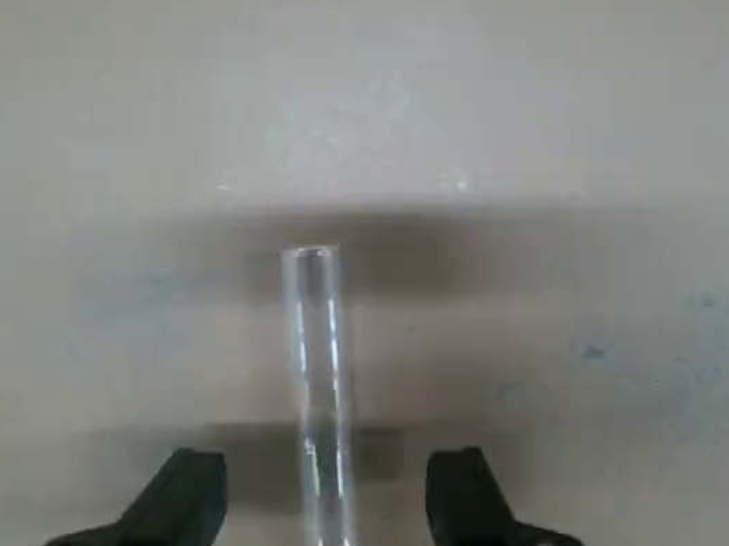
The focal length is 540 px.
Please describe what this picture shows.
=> A clear, tube-like object is seen between two dark gripper fingers above a pale, lightly marked surface with soft shadows.
Checking: how far is the spot at pixel (x=393, y=293) from my camera right now? Use centimeters. Answer in a sentence.
=> From the lens, the spot at pixel (x=393, y=293) is about 17.5 centimeters away.
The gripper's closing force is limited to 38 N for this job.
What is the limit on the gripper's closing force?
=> 38 N.
Distance of the spot at pixel (x=454, y=447) relative to the point seen at (x=323, y=420)? Use centimeters. Answer in a sentence.
=> The distance separating the point seen at (x=323, y=420) and the spot at pixel (x=454, y=447) is roughly 4.6 centimeters.
Camera-to-spot at pixel (x=226, y=177) range? Use centimeters. Answer in a sentence.
=> The distance between the lens and the spot at pixel (x=226, y=177) is 17.1 centimeters.
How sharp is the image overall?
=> Somewhat soft and blurry.
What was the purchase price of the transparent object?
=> The photo cannot show that.
How far into the scene is the point seen at (x=323, y=420), counting from the camera? Use centimeters. Answer in a sentence.
=> The point seen at (x=323, y=420) has a depth from the camera of 18.0 centimeters.
